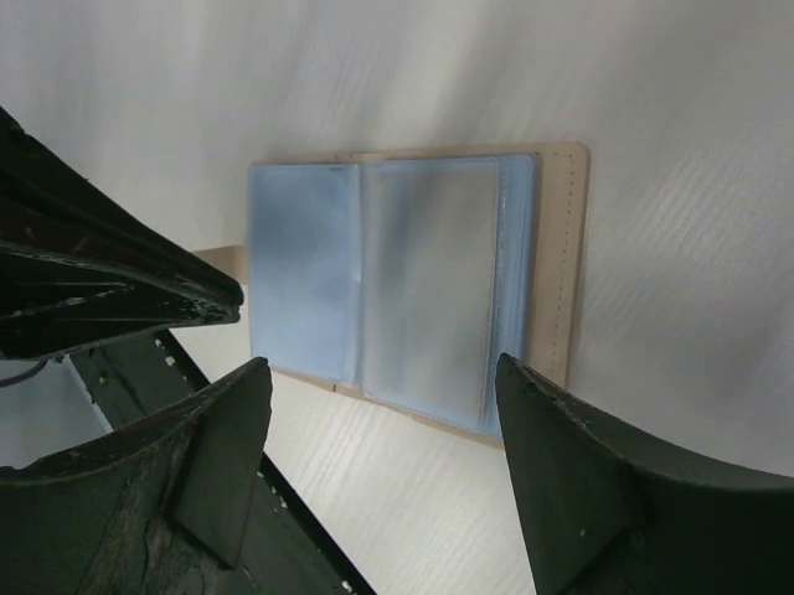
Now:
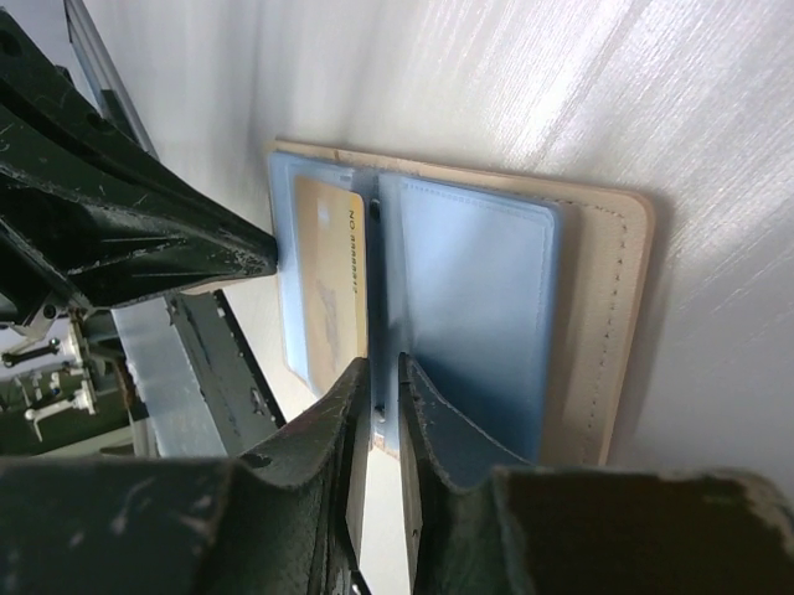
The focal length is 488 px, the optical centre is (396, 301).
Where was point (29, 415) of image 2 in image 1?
out of view
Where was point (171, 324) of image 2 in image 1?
[93, 403]
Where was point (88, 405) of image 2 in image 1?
out of view
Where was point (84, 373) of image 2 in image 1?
out of view
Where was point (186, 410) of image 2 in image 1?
hidden
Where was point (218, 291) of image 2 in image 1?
[170, 343]
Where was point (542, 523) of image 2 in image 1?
on the gripper
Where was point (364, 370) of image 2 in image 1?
on the gripper
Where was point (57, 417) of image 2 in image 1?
out of view
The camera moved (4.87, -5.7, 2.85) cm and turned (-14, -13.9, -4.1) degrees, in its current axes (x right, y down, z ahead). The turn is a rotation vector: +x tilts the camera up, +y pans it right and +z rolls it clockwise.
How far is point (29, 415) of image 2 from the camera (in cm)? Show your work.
Match in image 1: out of view, so can't triangulate
Depth by eye ≈ 297.2 cm
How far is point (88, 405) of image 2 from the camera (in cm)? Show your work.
Match in image 1: out of view, so can't triangulate
Depth by eye ≈ 307.3 cm
